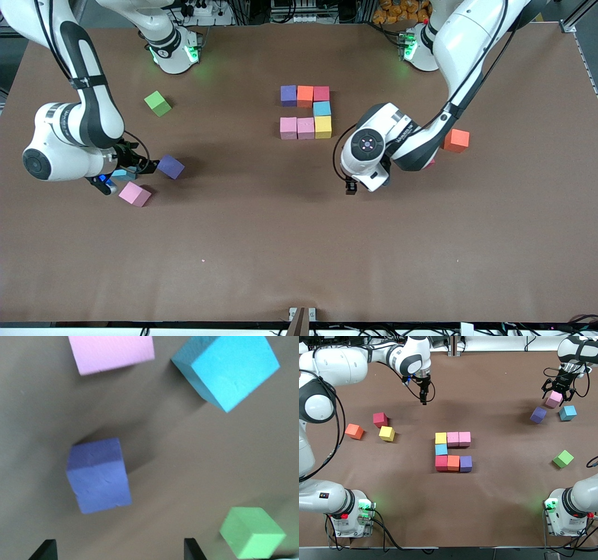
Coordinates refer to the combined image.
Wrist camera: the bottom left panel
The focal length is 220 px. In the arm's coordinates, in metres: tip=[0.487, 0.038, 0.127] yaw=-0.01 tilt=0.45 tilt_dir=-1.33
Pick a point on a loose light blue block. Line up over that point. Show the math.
Loose light blue block: at (226, 366)
Going straight down, the gripper lands at: (115, 481)
Gap right in the picture ~ 0.100 m
Gap up in the picture ~ 0.111 m
Picture right, in the arm's axes = (cos(yaw), sin(yaw)) = (cos(-0.01), sin(-0.01)) = (1.000, -0.010)
Picture up, in the arm's axes = (-sin(yaw), cos(yaw)) = (0.010, 1.000)
Move = gap right * picture right + gap up * picture up = 0.100 * (1.000, -0.010) + 0.111 * (0.010, 1.000) = (0.101, 0.110) m
Goal = tip + move = (0.487, 0.038) + (0.101, 0.110) = (0.588, 0.148) m
Length of the move = sqrt(0.101**2 + 0.110**2) = 0.149 m
Already lined up (within 0.02 m)? 0.149 >= 0.02, so no
